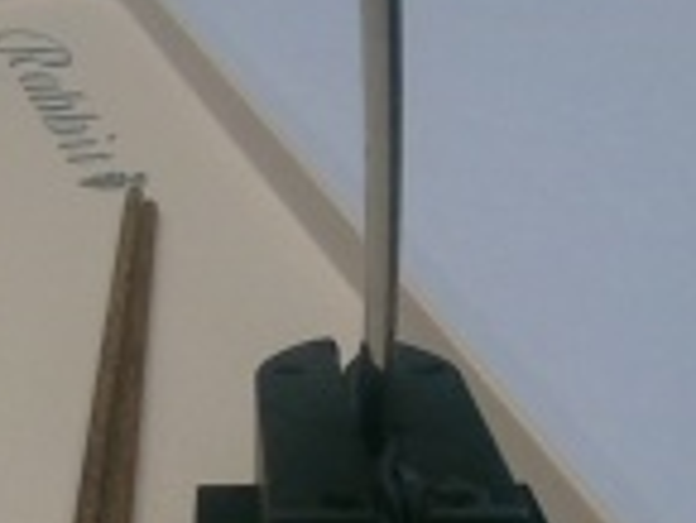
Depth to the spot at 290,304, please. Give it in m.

Roughly 0.275 metres from the viewpoint.

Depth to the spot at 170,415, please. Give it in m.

Roughly 0.248 metres from the viewpoint.

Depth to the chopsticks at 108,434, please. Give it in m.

Roughly 0.243 metres from the viewpoint.

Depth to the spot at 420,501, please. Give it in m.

Roughly 0.077 metres from the viewpoint.

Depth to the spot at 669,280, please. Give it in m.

Roughly 0.293 metres from the viewpoint.

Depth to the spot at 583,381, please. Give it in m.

Roughly 0.265 metres from the viewpoint.

